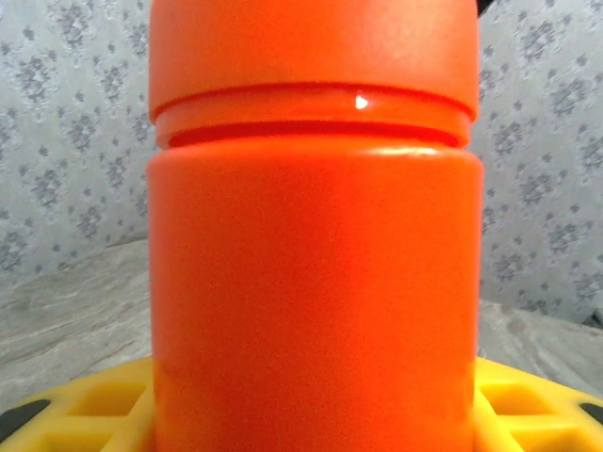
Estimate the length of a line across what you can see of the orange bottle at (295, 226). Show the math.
Physical size ≈ 4.8 cm
Opposite edges: (150, 226), (480, 226)
Size in the image = 480 − 150 = 330 px
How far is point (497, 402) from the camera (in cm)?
6.8
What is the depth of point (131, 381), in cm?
6.9
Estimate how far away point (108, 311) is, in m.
0.41
